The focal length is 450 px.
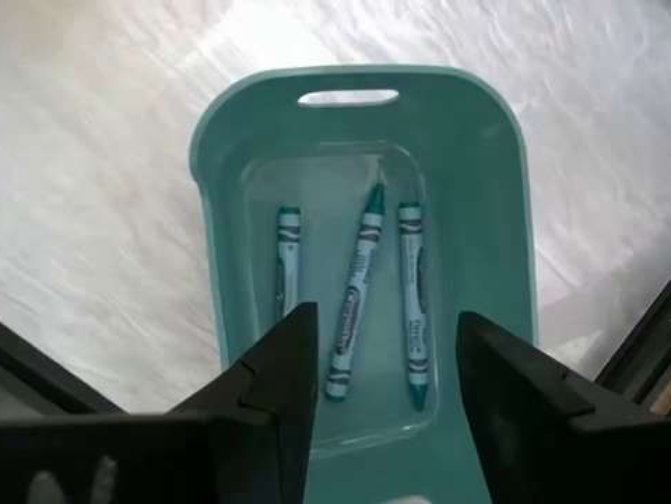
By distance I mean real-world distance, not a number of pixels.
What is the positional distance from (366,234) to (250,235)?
0.158 ft

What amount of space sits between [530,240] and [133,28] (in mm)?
178

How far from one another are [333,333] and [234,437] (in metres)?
0.146

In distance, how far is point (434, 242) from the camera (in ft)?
0.642

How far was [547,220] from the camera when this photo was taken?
0.221 m

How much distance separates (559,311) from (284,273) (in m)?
0.142

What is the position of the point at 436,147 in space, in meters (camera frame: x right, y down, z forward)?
(0.042, -0.043, 0.183)

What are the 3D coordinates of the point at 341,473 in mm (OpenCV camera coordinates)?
(3, 90, 181)

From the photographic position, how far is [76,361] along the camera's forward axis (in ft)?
0.604

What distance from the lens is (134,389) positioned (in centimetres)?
18.9

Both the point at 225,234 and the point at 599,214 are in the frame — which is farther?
the point at 599,214

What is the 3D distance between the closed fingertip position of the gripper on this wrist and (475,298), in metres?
0.079

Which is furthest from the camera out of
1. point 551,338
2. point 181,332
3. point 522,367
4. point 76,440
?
point 551,338

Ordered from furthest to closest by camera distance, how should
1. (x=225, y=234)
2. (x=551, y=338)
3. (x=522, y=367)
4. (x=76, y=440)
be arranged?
(x=551, y=338) > (x=225, y=234) > (x=522, y=367) > (x=76, y=440)

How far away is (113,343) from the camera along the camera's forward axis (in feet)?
0.614

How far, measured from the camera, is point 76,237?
0.184 m

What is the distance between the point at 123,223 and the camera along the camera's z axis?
187mm

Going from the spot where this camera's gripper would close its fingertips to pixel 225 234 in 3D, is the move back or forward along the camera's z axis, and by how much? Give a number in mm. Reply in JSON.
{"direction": "forward", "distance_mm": 56}

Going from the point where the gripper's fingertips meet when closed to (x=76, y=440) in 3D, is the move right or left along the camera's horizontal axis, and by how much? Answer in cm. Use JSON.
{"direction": "left", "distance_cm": 3.4}

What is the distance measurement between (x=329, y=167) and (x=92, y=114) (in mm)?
98

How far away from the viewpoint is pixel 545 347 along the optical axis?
222mm

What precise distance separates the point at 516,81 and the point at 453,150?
0.074 m

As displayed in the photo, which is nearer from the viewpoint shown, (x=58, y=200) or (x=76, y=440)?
(x=76, y=440)

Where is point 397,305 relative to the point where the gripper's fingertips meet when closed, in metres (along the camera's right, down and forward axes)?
(0.014, 0.005, 0.088)

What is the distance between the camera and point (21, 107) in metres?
0.178

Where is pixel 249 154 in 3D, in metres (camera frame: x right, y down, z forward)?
(-0.033, -0.038, 0.176)

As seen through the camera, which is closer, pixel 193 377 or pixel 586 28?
pixel 193 377
